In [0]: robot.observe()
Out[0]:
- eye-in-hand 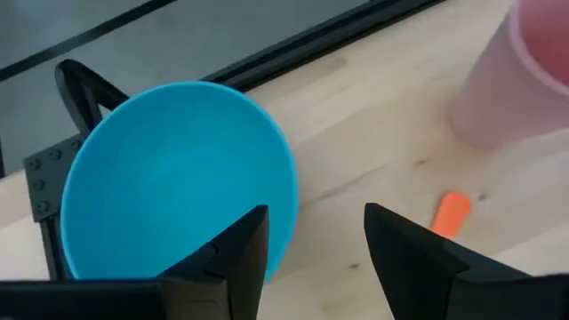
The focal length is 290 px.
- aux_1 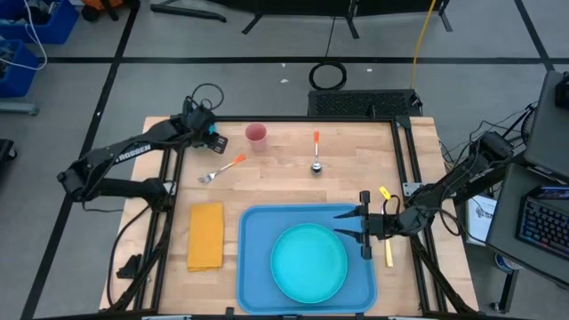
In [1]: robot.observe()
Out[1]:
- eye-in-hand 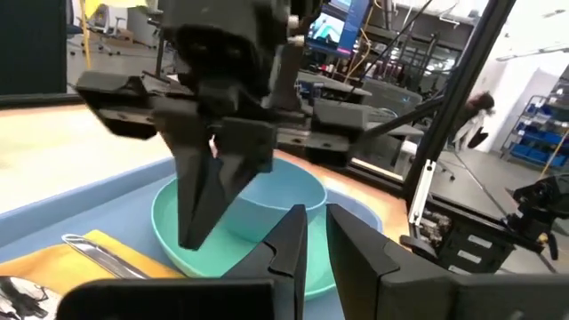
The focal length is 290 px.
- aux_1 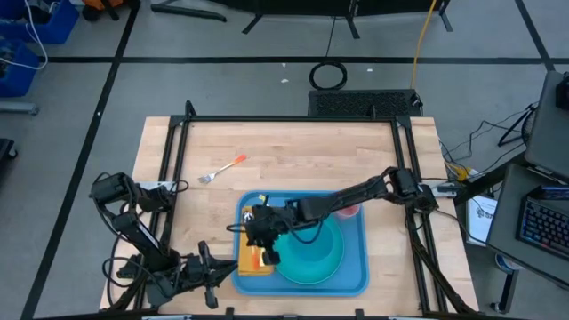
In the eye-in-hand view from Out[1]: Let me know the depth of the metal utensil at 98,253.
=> Its depth is about 0.272m.
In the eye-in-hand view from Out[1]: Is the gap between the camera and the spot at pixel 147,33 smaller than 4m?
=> no
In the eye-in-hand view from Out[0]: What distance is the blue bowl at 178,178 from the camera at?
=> I'd say 0.238m.
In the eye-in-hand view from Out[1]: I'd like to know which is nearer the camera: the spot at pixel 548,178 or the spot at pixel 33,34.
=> It looks like the spot at pixel 548,178 is nearer.
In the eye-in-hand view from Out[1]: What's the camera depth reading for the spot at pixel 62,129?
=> That's 0.502m.
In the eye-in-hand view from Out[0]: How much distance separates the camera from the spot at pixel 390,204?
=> It's about 0.232m away.
